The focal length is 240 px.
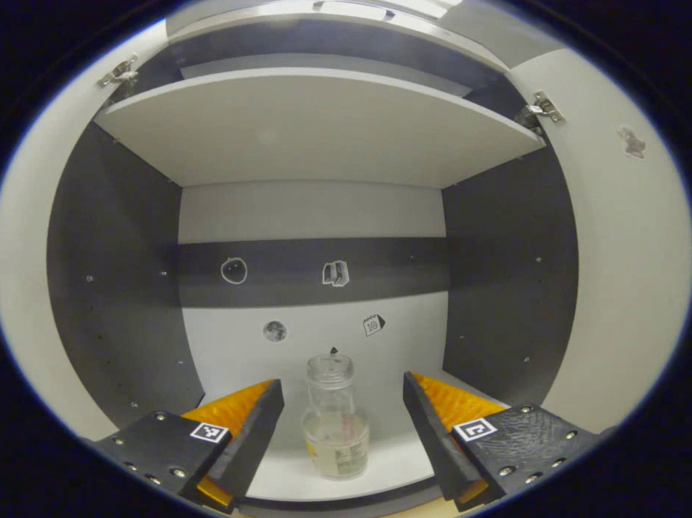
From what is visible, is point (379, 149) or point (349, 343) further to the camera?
point (349, 343)

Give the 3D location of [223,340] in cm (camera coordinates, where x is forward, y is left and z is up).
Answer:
(35.0, 21.3, -16.1)

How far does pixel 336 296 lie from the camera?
393mm

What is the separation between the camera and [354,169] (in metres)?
0.348

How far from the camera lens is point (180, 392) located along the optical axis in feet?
0.795

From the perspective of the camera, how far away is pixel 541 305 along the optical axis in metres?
0.228

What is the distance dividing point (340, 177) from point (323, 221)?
9.1cm

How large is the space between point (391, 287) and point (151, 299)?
1.266ft

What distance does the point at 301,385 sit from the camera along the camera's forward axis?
37.7 centimetres

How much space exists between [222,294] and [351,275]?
0.729 ft

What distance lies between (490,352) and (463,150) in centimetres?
35.9

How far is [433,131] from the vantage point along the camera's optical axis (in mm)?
221

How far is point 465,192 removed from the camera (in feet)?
1.220

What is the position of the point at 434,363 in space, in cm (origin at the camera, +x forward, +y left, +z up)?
(43.6, -19.2, -25.5)

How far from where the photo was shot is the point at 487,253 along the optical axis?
335mm

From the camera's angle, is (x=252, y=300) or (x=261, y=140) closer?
(x=261, y=140)

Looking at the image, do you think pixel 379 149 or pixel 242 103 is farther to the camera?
pixel 379 149
